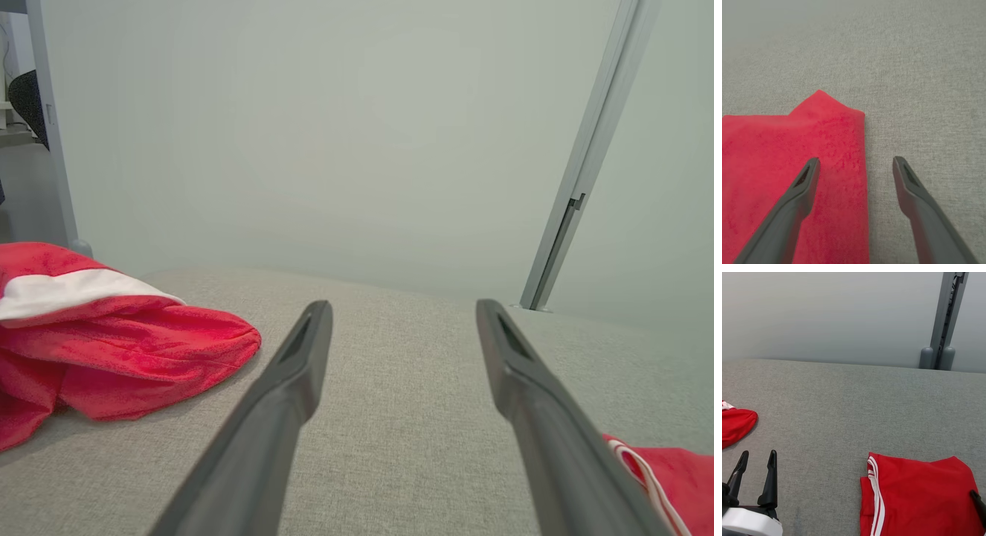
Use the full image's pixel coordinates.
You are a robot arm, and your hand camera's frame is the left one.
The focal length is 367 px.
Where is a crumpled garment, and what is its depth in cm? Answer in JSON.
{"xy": [70, 343], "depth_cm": 21.0}
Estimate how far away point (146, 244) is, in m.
0.751
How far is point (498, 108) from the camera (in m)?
0.650
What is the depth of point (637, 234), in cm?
75.8
